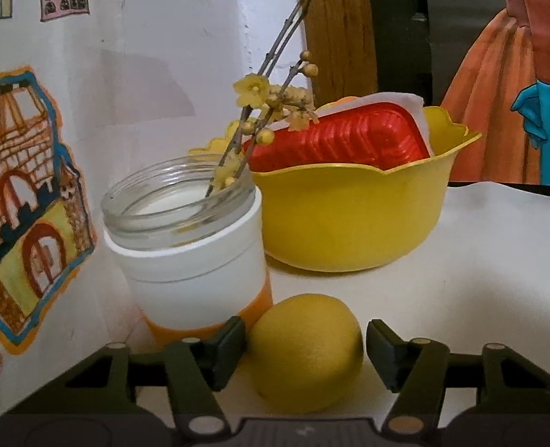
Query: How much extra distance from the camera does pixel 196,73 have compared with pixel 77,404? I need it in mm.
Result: 203 mm
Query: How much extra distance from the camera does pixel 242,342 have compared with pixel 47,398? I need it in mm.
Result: 91 mm
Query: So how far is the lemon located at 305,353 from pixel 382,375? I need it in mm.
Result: 35 mm
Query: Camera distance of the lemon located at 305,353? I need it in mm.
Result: 137 mm
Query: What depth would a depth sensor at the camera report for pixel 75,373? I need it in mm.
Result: 75 mm
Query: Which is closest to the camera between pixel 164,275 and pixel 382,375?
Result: pixel 382,375
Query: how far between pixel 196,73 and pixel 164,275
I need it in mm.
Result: 190 mm
